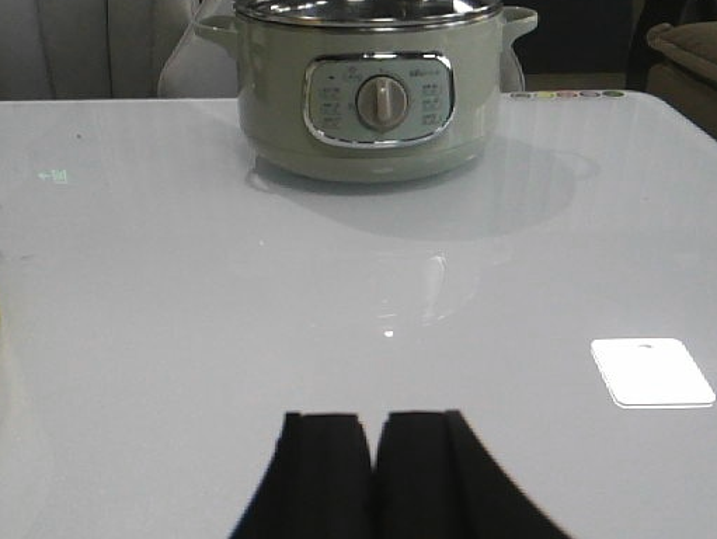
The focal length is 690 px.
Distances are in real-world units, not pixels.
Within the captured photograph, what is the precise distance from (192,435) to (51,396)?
89 millimetres

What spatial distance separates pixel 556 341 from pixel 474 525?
33.8 cm

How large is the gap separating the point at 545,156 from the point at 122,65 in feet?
3.568

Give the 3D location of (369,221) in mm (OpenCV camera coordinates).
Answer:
(9, -39, 556)

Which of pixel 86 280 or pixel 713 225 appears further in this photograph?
pixel 713 225

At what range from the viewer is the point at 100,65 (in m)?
1.485

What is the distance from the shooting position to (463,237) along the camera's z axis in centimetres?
52.7

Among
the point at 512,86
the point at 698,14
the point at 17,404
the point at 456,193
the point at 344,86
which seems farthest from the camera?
the point at 698,14

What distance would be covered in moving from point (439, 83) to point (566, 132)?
239 millimetres

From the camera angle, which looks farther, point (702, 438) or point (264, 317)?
point (264, 317)

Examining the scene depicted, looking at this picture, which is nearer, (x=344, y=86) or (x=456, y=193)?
(x=344, y=86)

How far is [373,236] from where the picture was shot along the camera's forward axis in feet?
1.743

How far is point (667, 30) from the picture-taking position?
1.578 metres

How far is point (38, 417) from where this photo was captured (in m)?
0.363

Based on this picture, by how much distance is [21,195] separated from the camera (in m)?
0.610

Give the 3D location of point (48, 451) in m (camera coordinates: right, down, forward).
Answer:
(-0.152, 0.089, 0.342)

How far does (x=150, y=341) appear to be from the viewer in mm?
417

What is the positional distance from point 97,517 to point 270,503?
24.8 cm

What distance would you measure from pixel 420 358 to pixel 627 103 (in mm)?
559

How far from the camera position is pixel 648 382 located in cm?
37.6

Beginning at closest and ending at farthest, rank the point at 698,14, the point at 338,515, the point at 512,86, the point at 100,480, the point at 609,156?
the point at 338,515
the point at 100,480
the point at 609,156
the point at 512,86
the point at 698,14

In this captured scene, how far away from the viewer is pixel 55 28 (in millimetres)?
1454

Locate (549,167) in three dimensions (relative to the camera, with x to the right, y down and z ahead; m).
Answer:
(0.179, -0.095, 0.649)
